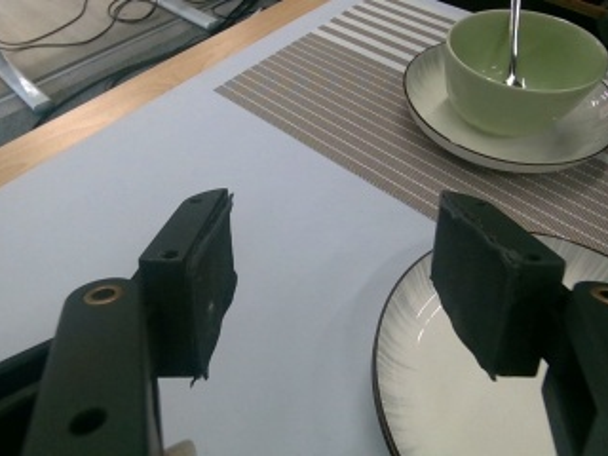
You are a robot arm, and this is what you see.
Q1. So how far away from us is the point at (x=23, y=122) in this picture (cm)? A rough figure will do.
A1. 140

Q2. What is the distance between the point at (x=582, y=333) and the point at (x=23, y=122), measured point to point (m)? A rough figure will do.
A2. 1.71

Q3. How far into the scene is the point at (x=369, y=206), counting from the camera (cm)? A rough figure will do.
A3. 32

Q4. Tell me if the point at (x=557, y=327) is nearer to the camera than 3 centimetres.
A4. no

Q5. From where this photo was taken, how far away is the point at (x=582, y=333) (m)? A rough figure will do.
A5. 0.06

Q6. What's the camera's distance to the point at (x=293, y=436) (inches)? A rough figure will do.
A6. 9

